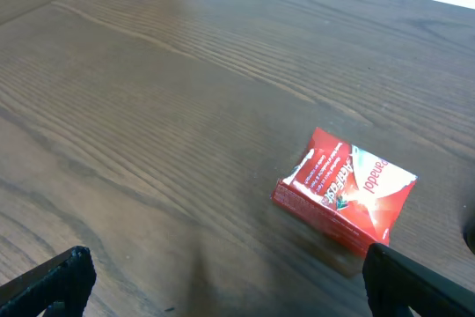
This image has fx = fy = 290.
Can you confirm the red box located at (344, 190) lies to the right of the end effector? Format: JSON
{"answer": true}
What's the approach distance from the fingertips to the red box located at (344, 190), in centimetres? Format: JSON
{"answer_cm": 10.1}
